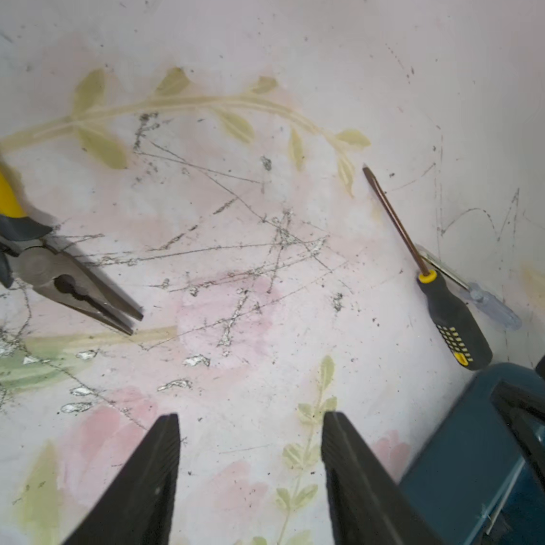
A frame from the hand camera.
The distance separating the brown shaft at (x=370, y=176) from the fingertips is 199 millimetres.
From the hand's current position, the screwdriver at (x=450, y=314) is to the right.
Counting only the direction the gripper points, the screwdriver at (x=450, y=314) is ahead of the jaw tips by 148 millimetres.
